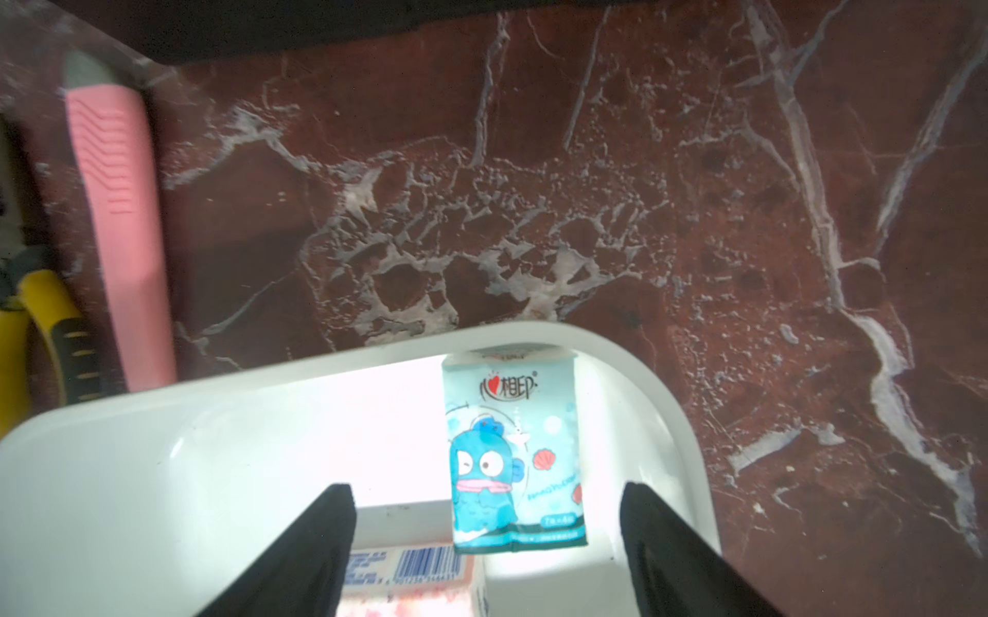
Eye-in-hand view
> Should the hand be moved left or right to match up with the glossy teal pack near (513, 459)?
Right for the glossy teal pack near (513, 459).
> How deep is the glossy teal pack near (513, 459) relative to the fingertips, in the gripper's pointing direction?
About 33 millimeters, forward only.
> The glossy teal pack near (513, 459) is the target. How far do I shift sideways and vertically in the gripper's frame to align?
You'd move 10 millimeters right and 22 millimeters down.
